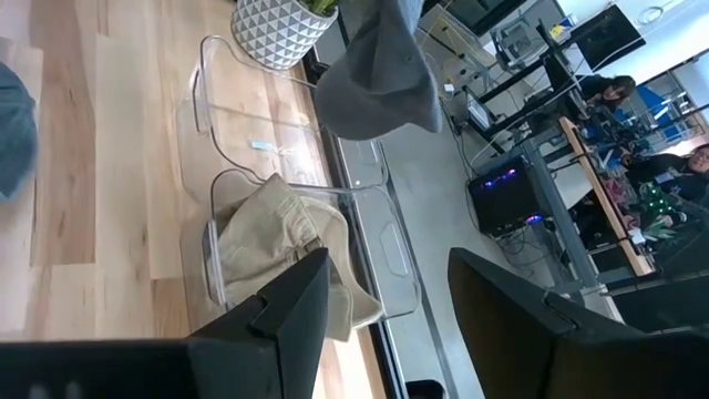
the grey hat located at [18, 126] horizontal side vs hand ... left
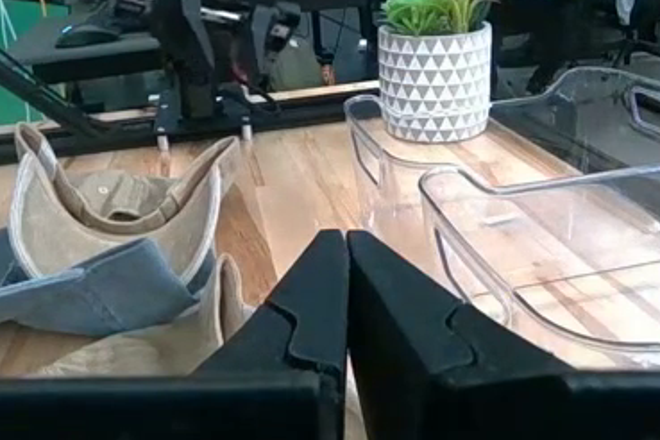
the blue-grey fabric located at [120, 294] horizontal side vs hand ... left
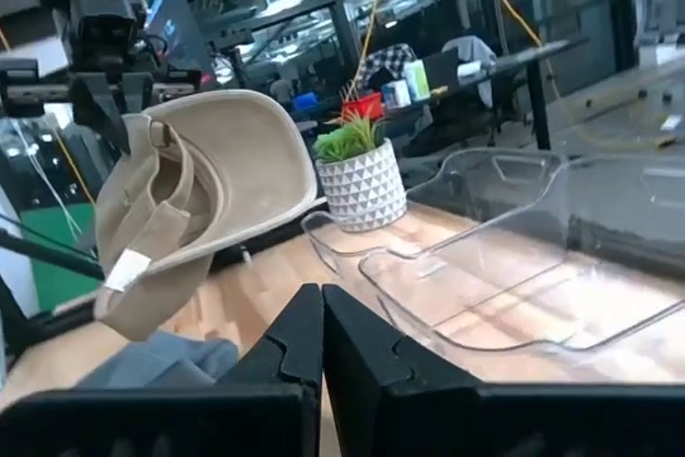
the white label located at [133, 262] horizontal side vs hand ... left
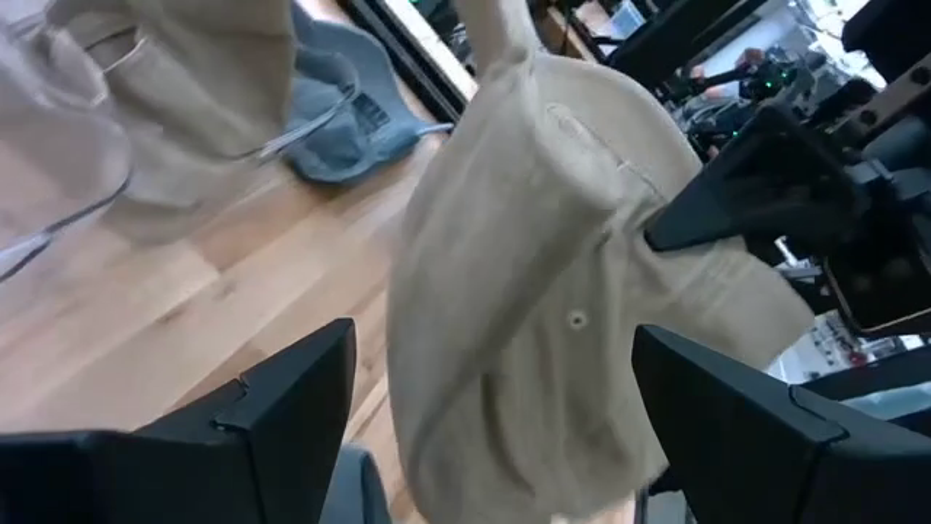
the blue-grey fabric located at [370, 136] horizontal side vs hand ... left
